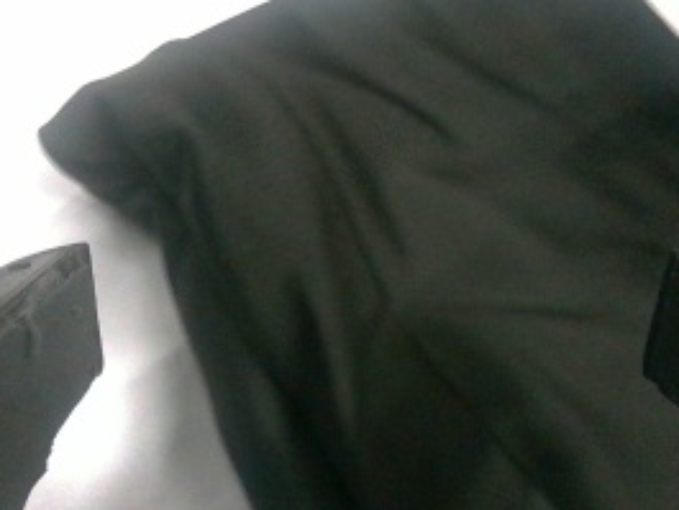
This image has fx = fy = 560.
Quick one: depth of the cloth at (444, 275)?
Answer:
Approximately 13.1 cm.
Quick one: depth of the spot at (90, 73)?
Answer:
Approximately 14.6 cm.
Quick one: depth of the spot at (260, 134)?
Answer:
Approximately 13.1 cm.
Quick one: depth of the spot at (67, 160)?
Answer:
Approximately 11.9 cm.
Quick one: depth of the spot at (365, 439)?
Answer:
Approximately 10.3 cm.
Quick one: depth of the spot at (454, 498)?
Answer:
Approximately 10.5 cm.
